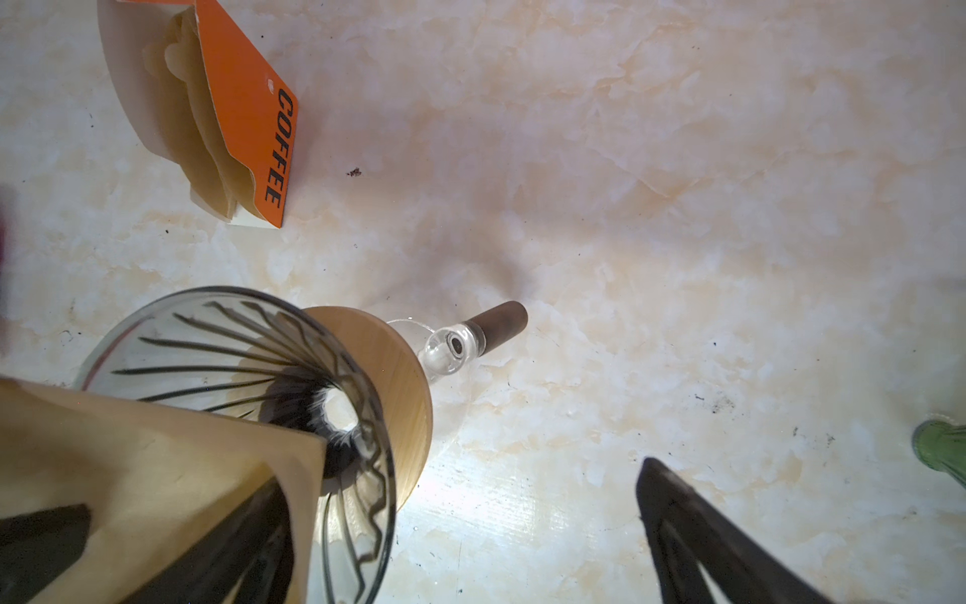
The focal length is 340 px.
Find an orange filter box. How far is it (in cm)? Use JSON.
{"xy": [209, 105], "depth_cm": 22.1}
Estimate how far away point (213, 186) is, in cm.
25.9
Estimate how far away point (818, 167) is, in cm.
25.1
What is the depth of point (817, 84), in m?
0.255
